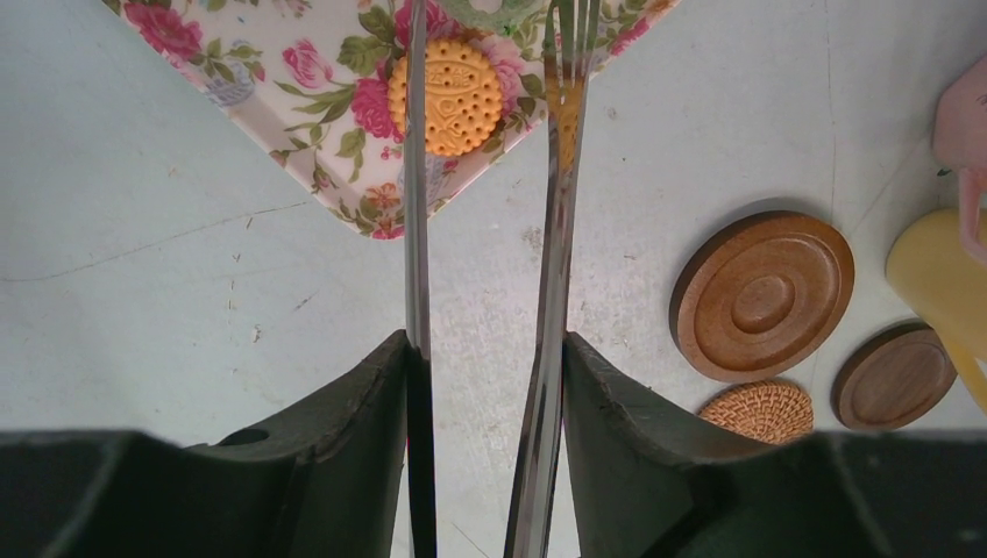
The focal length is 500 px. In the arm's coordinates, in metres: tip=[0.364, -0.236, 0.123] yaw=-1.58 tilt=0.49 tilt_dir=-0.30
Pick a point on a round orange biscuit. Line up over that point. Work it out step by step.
Round orange biscuit: at (463, 104)
Spot straight below the gripper: (457, 225)
Gap right in the picture ≈ 0.003 m
Gap up in the picture ≈ 0.060 m
Picture right, in the arm's axes = (cos(yaw), sin(yaw)) = (cos(-1.58), sin(-1.58)) = (-0.009, -1.000)
Picture up, in the arm's axes = (-sin(yaw), cos(yaw)) = (1.000, -0.009)
Move = gap right × picture right + gap up × picture up = 0.003 × (-0.009, -1.000) + 0.060 × (1.000, -0.009) = (0.060, -0.004) m
Goal = tip + move = (0.364, -0.236) + (0.060, -0.004) = (0.424, -0.240) m
Distance to move = √(0.060² + (-0.004)²) = 0.060 m
Lined up before moving (within 0.02 m)? 0.060 ≥ 0.02, so no
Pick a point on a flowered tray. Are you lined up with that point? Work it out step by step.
Flowered tray: at (285, 58)
Spot straight below the gripper: (457, 225)
Gap right in the picture ≈ -0.070 m
Gap up in the picture ≈ 0.077 m
Picture right, in the arm's axes = (cos(yaw), sin(yaw)) = (cos(-1.58), sin(-1.58)) = (-0.009, -1.000)
Picture up, in the arm's axes = (-sin(yaw), cos(yaw)) = (1.000, -0.009)
Move = gap right × picture right + gap up × picture up = -0.070 × (-0.009, -1.000) + 0.077 × (1.000, -0.009) = (0.078, 0.069) m
Goal = tip + move = (0.364, -0.236) + (0.078, 0.069) = (0.442, -0.167) m
Distance to move = √(0.078² + 0.069²) = 0.104 m
Lined up (within 0.02 m)? 0.104 ≥ 0.02, so no
